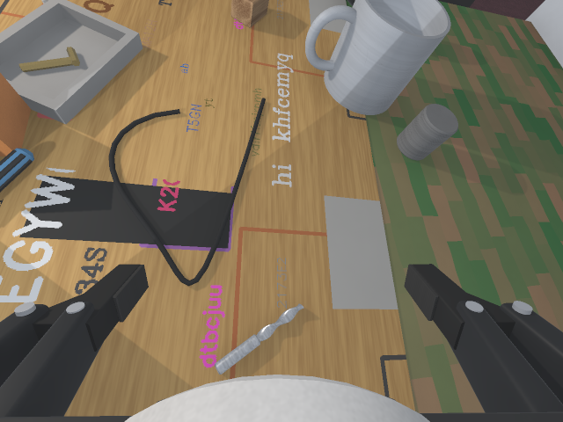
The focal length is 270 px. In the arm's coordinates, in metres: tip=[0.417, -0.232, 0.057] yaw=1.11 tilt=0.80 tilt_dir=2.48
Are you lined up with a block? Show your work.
Block: at (249, 10)
Going straight down, the gripper lands at: (250, 297)
Gap right in the picture ≈ -0.017 m
Gap up in the picture ≈ 0.300 m
Picture right, in the arm's axes = (cos(yaw), sin(yaw)) = (cos(1.11), sin(1.11)) = (0.445, 0.896)
Picture up, in the arm's axes = (-sin(yaw), cos(yaw)) = (-0.896, 0.445)
Move = gap right * picture right + gap up * picture up = -0.017 * (0.445, 0.896) + 0.300 * (-0.896, 0.445) = (-0.276, 0.118) m
Target = tip + move = (0.417, -0.232) + (-0.276, 0.118) = (0.141, -0.114) m
Length of the move = sqrt((-0.276)^2 + 0.118^2) = 0.300 m
Lined up (within 0.02 m)? 0.300 >= 0.02, so no
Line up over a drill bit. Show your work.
Drill bit: at (254, 340)
Going straight down, the gripper lands at: (250, 297)
Gap right in the picture ≈ 0.003 m
Gap up in the picture ≈ -0.028 m
Picture right, in the arm's axes = (cos(yaw), sin(yaw)) = (cos(1.11), sin(1.11)) = (0.445, 0.896)
Picture up, in the arm's axes = (-sin(yaw), cos(yaw)) = (-0.896, 0.445)
Move = gap right * picture right + gap up * picture up = 0.003 * (0.445, 0.896) + (-0.028) * (-0.896, 0.445) = (0.026, -0.010) m
Target = tip + move = (0.417, -0.232) + (0.026, -0.010) = (0.443, -0.242) m
Length of the move = sqrt(0.026^2 + (-0.010)^2) = 0.028 m
Already lined up (within 0.02 m)? 0.028 >= 0.02, so no
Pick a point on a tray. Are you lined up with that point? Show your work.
Tray: at (53, 43)
Going straight down, the gripper lands at: (250, 297)
Gap right in the picture ≈ -0.186 m
Gap up in the picture ≈ 0.213 m
Picture right, in the arm's axes = (cos(yaw), sin(yaw)) = (cos(1.11), sin(1.11)) = (0.445, 0.896)
Picture up, in the arm's axes = (-sin(yaw), cos(yaw)) = (-0.896, 0.445)
Move = gap right * picture right + gap up * picture up = -0.186 * (0.445, 0.896) + 0.213 * (-0.896, 0.445) = (-0.274, -0.072) m
Target = tip + move = (0.417, -0.232) + (-0.274, -0.072) = (0.143, -0.304) m
Length of the move = sqrt((-0.274)^2 + (-0.072)^2) = 0.283 m
Lined up (within 0.02 m)? 0.283 >= 0.02, so no
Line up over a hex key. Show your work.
Hex key: at (52, 62)
Going straight down, the gripper lands at: (250, 297)
Gap right in the picture ≈ -0.177 m
Gap up in the picture ≈ 0.185 m
Picture right, in the arm's axes = (cos(yaw), sin(yaw)) = (cos(1.11), sin(1.11)) = (0.445, 0.896)
Picture up, in the arm's axes = (-sin(yaw), cos(yaw)) = (-0.896, 0.445)
Move = gap right * picture right + gap up * picture up = -0.177 * (0.445, 0.896) + 0.185 * (-0.896, 0.445) = (-0.245, -0.076) m
Target = tip + move = (0.417, -0.232) + (-0.245, -0.076) = (0.172, -0.308) m
Length of the move = sqrt((-0.245)^2 + (-0.076)^2) = 0.257 m
Already lined up (within 0.02 m)? 0.257 >= 0.02, so no
